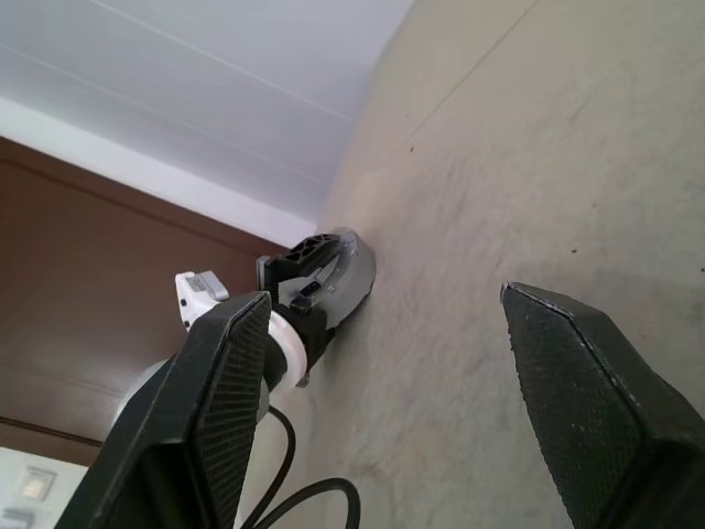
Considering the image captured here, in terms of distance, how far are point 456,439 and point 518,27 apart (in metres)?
0.20

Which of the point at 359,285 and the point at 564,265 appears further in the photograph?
the point at 359,285

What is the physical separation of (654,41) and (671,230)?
0.07 meters

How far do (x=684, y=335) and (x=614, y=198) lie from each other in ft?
0.15

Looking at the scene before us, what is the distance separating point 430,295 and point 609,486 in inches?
5.53

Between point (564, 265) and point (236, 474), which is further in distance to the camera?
point (564, 265)

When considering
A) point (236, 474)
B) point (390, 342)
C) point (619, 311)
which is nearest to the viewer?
point (236, 474)

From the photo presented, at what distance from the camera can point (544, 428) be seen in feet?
0.27

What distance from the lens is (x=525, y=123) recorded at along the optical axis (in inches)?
6.99

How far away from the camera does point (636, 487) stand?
0.06 metres

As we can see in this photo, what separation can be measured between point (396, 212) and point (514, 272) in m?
0.17

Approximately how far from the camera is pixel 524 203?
15.7cm

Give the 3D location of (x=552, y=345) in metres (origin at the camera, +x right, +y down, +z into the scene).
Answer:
(0.037, 0.015, 0.078)

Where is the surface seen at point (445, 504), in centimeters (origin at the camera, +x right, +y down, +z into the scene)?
(3.1, 7.5, 13.3)

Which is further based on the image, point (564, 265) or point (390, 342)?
point (390, 342)

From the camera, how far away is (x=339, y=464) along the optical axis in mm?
235

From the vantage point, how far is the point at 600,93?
0.462ft

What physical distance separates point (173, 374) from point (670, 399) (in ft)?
0.23

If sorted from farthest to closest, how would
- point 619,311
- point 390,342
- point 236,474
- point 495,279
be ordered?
1. point 390,342
2. point 495,279
3. point 619,311
4. point 236,474

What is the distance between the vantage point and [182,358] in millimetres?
68

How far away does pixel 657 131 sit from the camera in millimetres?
114

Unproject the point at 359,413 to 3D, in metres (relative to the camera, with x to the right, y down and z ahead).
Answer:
(0.007, 0.083, 0.236)

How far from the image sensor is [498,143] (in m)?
0.19
